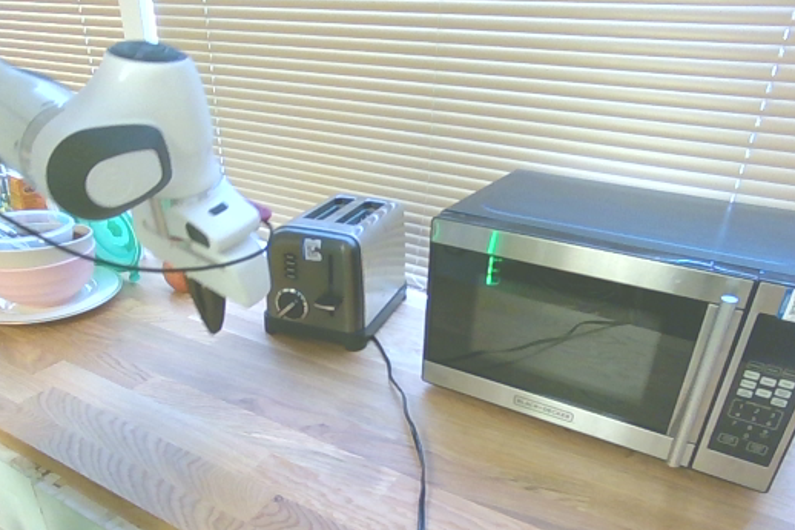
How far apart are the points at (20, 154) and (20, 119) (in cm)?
3.0
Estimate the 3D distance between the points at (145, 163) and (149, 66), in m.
0.08
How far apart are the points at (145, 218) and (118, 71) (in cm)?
21.3
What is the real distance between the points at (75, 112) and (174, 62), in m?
0.10
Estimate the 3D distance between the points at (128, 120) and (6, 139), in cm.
11.5
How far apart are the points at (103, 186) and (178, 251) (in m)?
0.18
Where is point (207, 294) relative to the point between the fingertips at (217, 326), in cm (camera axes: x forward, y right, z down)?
-6.1, 0.4, -3.6
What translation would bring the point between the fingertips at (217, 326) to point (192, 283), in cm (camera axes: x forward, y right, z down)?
-5.1, -1.7, -5.0
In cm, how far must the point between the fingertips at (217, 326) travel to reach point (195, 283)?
7.6
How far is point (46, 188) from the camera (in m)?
0.52
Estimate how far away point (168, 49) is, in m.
0.53
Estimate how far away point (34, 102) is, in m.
0.53
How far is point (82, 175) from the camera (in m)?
0.50
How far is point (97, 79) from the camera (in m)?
0.52
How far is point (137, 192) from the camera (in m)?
0.54
